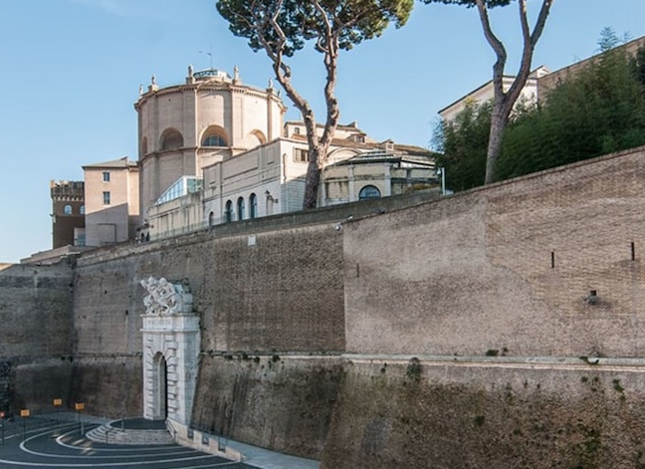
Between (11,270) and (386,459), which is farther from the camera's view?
(11,270)

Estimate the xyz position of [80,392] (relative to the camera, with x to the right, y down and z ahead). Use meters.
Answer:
(-13.01, 8.50, 39.06)

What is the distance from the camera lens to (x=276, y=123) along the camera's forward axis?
168 ft

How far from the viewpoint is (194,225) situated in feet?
138

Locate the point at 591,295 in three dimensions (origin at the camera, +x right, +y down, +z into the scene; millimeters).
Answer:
(5237, 1191, 14952)

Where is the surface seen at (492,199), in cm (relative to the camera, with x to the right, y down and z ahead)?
(383, -79, 1728)

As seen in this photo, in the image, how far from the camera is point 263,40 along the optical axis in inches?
1257

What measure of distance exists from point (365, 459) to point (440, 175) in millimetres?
15599

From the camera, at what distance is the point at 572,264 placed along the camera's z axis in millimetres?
15347

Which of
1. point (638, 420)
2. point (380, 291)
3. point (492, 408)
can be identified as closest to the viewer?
point (638, 420)

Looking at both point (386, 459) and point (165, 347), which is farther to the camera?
point (165, 347)

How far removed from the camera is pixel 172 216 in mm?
44131

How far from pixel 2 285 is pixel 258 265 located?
729 inches

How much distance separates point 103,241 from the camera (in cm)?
5405

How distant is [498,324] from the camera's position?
1691 centimetres

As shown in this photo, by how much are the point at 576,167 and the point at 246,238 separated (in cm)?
1584

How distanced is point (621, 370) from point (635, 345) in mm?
557

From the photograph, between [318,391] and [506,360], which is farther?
[318,391]

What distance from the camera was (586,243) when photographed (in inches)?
595

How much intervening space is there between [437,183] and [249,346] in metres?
12.0

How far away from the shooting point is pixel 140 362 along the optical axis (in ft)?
114

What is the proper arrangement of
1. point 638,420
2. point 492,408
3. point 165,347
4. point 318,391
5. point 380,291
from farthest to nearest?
point 165,347, point 318,391, point 380,291, point 492,408, point 638,420

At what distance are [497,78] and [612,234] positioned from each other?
10.3m
